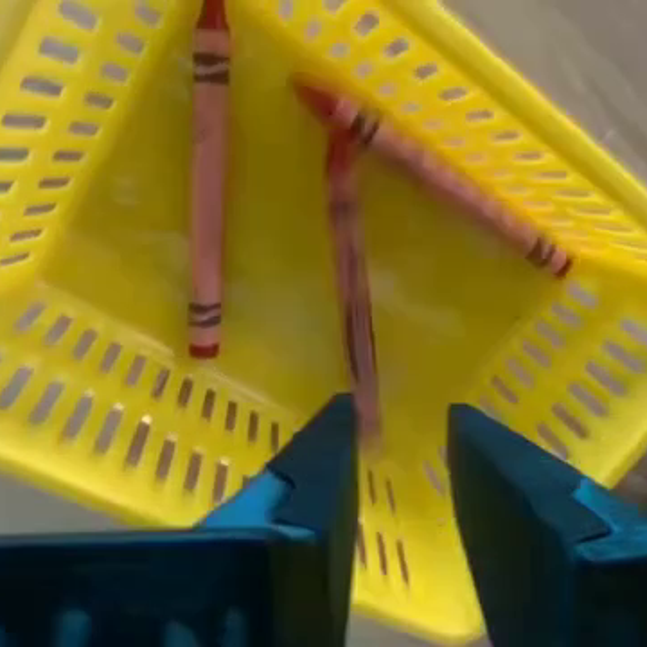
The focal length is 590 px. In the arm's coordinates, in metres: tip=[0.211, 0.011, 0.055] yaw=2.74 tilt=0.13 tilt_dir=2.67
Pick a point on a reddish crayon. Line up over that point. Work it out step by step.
Reddish crayon: at (351, 288)
Going straight down, the gripper lands at: (369, 310)
Offset right in the picture: about -0.005 m
Offset up in the picture: about 0.008 m
Picture right, in the arm's axes = (cos(yaw), sin(yaw)) = (cos(2.74), sin(2.74)) = (-0.920, 0.391)
Picture up, in the arm's axes = (-sin(yaw), cos(yaw)) = (-0.391, -0.920)
Move = offset right * picture right + offset up * picture up = -0.005 * (-0.920, 0.391) + 0.008 * (-0.391, -0.920) = (0.001, -0.009) m
New position = tip + move = (0.211, 0.011) + (0.001, -0.009) = (0.212, 0.002) m
Length of the move = sqrt(0.001^2 + (-0.009)^2) = 0.009 m
Lined up already (within 0.02 m)? 0.009 < 0.02, so yes
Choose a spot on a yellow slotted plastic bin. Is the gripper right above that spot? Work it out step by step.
Yellow slotted plastic bin: at (27, 387)
Going straight down, the gripper lands at: (369, 310)
Offset right in the picture: about -0.080 m
Offset up in the picture: about -0.001 m
Picture right, in the arm's axes = (cos(yaw), sin(yaw)) = (cos(2.74), sin(2.74)) = (-0.920, 0.391)
Picture up, in the arm's axes = (-sin(yaw), cos(yaw)) = (-0.391, -0.920)
Move = offset right * picture right + offset up * picture up = -0.080 * (-0.920, 0.391) + (-0.001) * (-0.391, -0.920) = (0.074, -0.030) m
New position = tip + move = (0.211, 0.011) + (0.074, -0.030) = (0.285, -0.019) m
Length of the move = sqrt(0.074^2 + (-0.030)^2) = 0.080 m
Lined up (within 0.02 m)? 0.080 >= 0.02, so no
